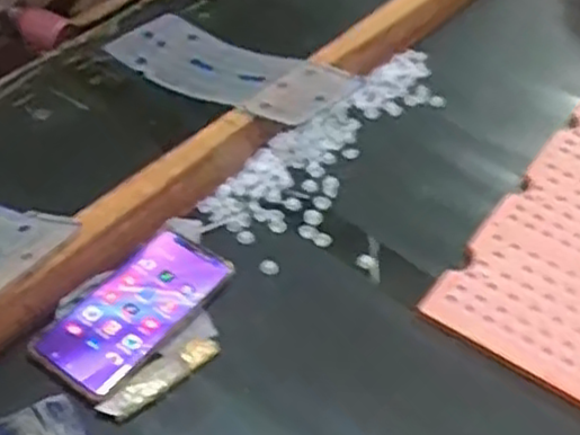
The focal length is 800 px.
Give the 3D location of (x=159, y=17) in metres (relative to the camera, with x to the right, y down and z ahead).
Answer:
(-0.147, -0.223, 0.908)

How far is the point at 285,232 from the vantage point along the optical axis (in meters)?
0.703

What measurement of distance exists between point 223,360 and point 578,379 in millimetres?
267

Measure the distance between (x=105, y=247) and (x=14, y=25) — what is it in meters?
0.432

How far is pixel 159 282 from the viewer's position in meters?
0.629

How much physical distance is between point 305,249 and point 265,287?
0.056 metres

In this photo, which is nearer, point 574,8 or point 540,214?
point 540,214

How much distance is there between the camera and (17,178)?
2.675 feet

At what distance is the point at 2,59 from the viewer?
100.8 centimetres

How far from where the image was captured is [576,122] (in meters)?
0.839

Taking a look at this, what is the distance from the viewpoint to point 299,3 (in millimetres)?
960

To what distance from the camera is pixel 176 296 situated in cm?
62.6

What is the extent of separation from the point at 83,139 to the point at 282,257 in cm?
28.7

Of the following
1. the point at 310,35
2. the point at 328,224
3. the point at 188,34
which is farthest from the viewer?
the point at 310,35

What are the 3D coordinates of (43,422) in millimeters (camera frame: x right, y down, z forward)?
(-169, 140, 528)

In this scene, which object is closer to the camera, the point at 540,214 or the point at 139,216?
the point at 139,216

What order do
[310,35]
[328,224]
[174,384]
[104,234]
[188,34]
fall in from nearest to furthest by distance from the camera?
[174,384], [104,234], [328,224], [188,34], [310,35]

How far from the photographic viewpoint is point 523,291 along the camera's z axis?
2.204 feet

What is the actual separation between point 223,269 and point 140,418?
14.6 centimetres

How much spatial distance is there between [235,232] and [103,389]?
0.635 feet

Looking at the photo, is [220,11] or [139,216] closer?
[139,216]

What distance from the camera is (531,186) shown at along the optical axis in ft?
2.520

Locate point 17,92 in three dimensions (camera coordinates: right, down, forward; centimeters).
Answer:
(-27.5, -12.6, 79.9)
